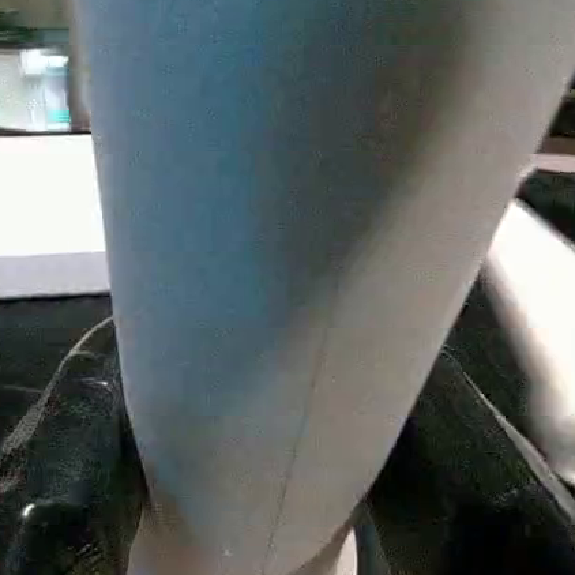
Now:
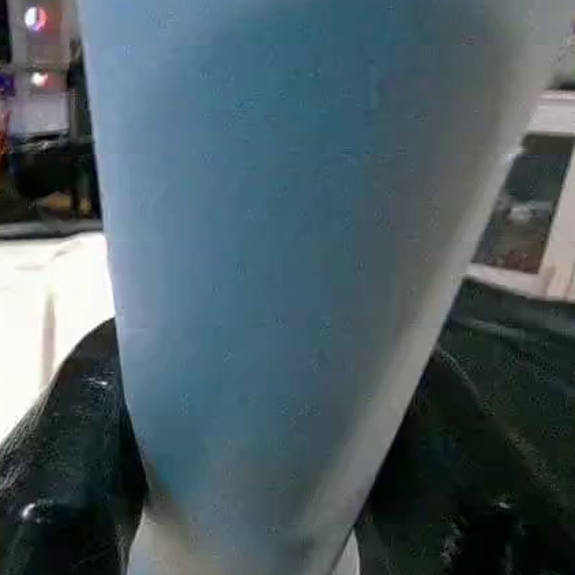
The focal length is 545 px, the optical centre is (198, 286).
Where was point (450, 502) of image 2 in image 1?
on the gripper
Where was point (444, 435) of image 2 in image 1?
on the gripper
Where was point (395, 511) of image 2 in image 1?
on the gripper
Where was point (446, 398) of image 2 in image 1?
on the gripper
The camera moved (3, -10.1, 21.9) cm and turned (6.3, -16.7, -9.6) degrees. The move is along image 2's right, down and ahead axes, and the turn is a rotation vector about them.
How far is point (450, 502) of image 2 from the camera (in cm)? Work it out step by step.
Match in image 1: it moves with the camera, so can't triangulate
Estimated depth ≈ 5.9 cm
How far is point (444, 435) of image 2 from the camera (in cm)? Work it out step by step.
Match in image 1: it moves with the camera, so can't triangulate
Estimated depth ≈ 6.4 cm
